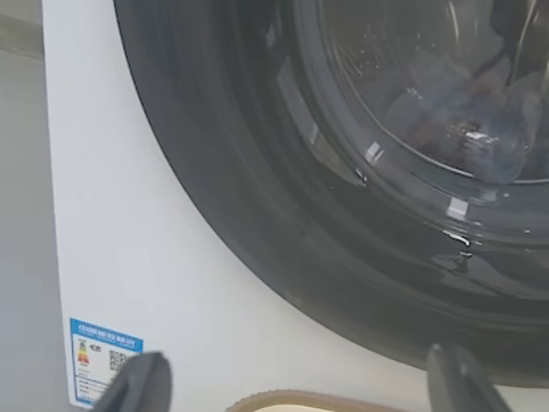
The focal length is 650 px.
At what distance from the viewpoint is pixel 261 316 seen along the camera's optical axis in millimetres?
476

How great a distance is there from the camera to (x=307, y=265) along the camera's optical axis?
406 mm

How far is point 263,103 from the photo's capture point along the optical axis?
0.381 m

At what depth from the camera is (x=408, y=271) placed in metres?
0.398

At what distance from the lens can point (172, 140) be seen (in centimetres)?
38.3

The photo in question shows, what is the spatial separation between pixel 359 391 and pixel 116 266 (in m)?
0.209

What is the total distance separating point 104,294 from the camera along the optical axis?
504 millimetres

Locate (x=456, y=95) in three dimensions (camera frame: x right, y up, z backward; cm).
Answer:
(10.8, 6.5, -37.8)

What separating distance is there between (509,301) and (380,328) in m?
0.084

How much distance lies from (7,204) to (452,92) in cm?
61.1

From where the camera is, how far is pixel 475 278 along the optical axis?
39.2cm

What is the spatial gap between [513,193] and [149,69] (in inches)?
9.01

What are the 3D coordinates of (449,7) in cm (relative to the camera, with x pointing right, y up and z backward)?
(9.7, 11.0, -35.7)

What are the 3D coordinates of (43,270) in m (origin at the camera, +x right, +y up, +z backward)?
(-0.256, -0.073, -0.727)

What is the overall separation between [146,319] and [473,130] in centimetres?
28.5

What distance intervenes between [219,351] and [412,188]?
20.7 centimetres

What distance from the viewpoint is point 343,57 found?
38.5 centimetres

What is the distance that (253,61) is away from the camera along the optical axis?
1.220ft
